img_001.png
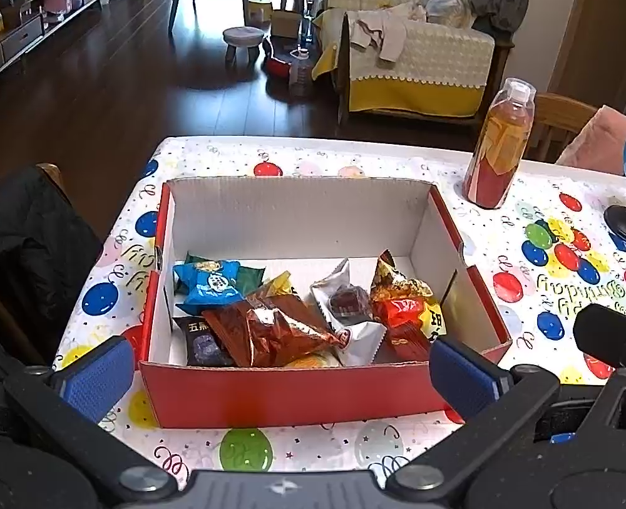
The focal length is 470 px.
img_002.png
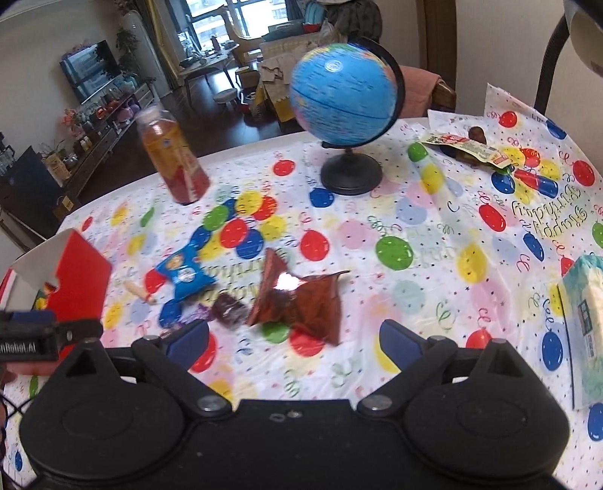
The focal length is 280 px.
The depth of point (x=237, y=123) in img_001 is 2175 millimeters.
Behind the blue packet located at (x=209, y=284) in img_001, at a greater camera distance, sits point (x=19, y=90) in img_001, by 1845 millimeters.
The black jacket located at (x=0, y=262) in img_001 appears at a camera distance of 494 millimeters.
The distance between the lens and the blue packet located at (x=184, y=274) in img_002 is 328 millimeters.
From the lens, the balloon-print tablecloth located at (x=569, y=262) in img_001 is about 578 millimeters away.
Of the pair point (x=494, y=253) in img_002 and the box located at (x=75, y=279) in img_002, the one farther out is the box located at (x=75, y=279) in img_002.
